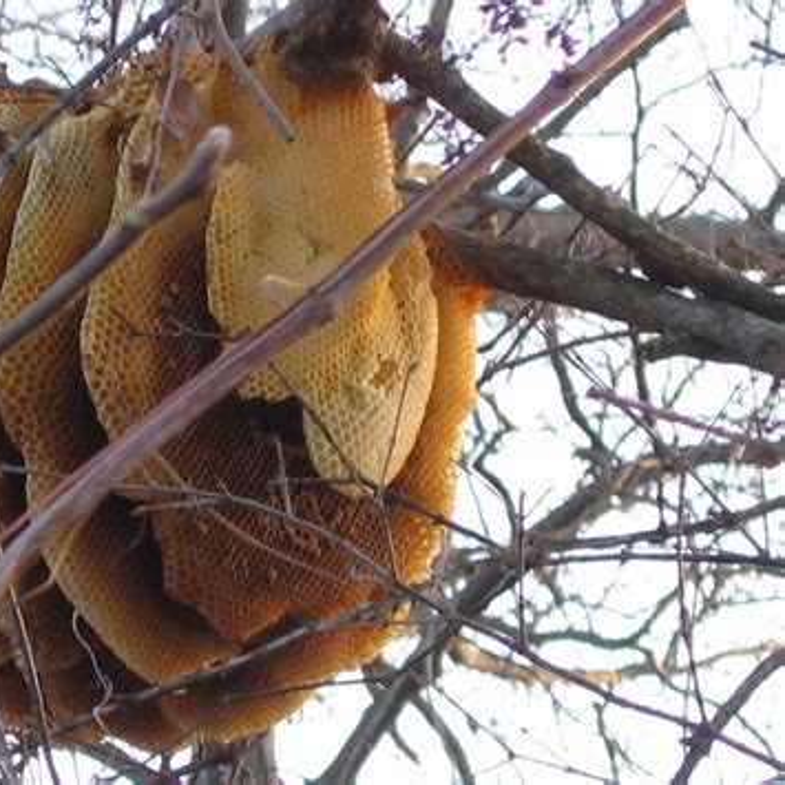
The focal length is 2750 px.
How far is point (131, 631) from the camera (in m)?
1.33
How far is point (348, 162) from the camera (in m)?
1.31
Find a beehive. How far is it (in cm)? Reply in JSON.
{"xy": [131, 348], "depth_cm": 128.4}
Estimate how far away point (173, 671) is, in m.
1.35
